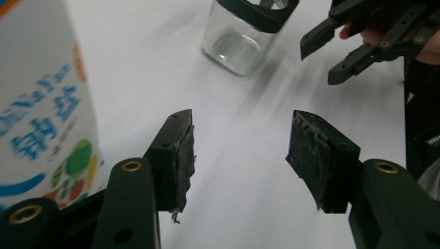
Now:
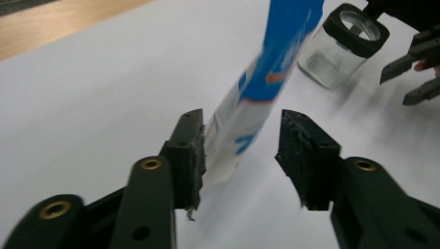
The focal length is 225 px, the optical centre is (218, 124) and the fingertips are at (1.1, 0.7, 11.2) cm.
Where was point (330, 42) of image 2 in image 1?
[230, 17]
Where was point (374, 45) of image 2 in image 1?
[279, 15]
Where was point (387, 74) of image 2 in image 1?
[306, 46]
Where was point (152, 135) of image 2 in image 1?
out of view
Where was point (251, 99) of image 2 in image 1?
out of view
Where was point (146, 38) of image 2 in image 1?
out of view
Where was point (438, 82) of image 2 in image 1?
[362, 52]
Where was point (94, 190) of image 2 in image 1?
out of view
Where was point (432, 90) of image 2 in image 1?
[357, 63]
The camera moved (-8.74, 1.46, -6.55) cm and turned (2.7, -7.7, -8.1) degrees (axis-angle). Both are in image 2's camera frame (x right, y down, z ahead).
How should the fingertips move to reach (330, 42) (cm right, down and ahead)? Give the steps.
In image 1: (230, 17)
Lens distortion: small
Without the rotation = (230, 17) rotated by (-2.7, 7.7, 8.1) degrees = (274, 33)
Parallax in x = 274 − 330 = -56 px
Pixels from centre = 274 − 218 = 56 px
Depth = (focal length × move right − pixels from centre × move ahead) ÷ parallax = (225 × (-8.74) − 56 × (-6.55)) ÷ (-56) = (-1966.5 − (-366.8)) ÷ (-56) = -1599.7 ÷ (-56) = 28.6 cm
Right of the camera = (x − centre x) × depth ÷ focal length = (330 − 218) × 28.6 ÷ 225 = 14.2 cm
Down from the camera = (y − centre y) × depth ÷ focal length = (42 − 124) × 28.6 ÷ 225 = -10.4 cm
From the fingertips = (right, down, depth) − fingertips = (14.2, -10.4, 28.6) − (1.1, 0.7, 11.2) = (13.1, -11.1, 17.4) cm
Between the fingers? no
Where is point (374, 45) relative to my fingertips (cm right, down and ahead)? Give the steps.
In image 1: (279, 15)
Lens distortion: small
Without the rotation = (279, 15) rotated by (-2.7, 7.7, 8.1) degrees = (326, 35)
Parallax in x = 326 − 374 = -48 px
Pixels from centre = 326 − 218 = 108 px
Depth = (focal length × move right − pixels from centre × move ahead) ÷ parallax = (225 × (-8.74) − 108 × (-6.55)) ÷ (-48) = (-1966.5 − (-707.4)) ÷ (-48) = -1259.1 ÷ (-48) = 26.2 cm
Right of the camera ≈ 18.3 cm
Down from the camera ≈ -9.3 cm
From the fingertips = (right, down, depth) − fingertips = (18.3, -9.3, 26.2) − (1.1, 0.7, 11.2) = (17.2, -10.0, 15.0) cm
Between the fingers? no
